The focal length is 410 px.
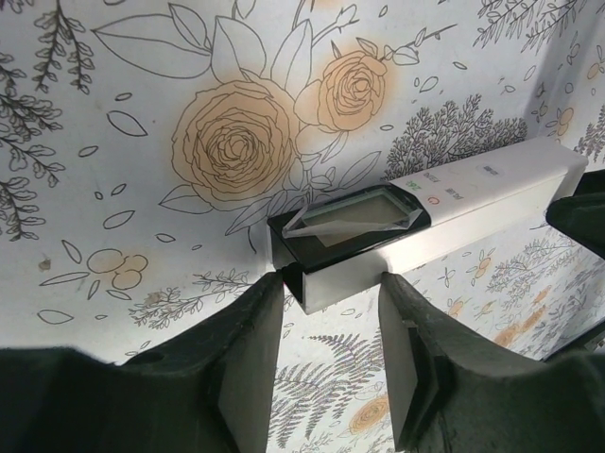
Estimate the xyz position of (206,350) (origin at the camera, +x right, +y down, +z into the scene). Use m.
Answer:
(-0.018, 0.024, 0.079)

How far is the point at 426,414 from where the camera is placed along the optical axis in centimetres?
7.2

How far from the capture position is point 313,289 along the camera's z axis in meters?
0.129

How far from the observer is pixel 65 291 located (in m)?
0.123

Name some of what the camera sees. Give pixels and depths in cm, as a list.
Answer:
- remote control (469, 203): 15.0 cm

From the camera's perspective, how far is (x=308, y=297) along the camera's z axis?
130 millimetres

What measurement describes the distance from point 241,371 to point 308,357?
137 mm

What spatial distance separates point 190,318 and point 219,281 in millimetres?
18

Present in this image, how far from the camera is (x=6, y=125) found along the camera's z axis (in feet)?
0.312

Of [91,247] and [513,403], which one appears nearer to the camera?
[513,403]

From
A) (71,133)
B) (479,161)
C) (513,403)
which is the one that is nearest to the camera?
(513,403)

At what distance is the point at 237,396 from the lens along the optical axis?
7.0cm

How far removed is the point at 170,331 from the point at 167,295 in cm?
1.7

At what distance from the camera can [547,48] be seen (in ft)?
0.542

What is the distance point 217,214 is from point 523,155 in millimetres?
137

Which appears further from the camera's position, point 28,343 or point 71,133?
point 28,343

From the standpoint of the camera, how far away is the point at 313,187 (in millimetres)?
146

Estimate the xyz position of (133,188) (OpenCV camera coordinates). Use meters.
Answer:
(-0.046, -0.010, 0.116)
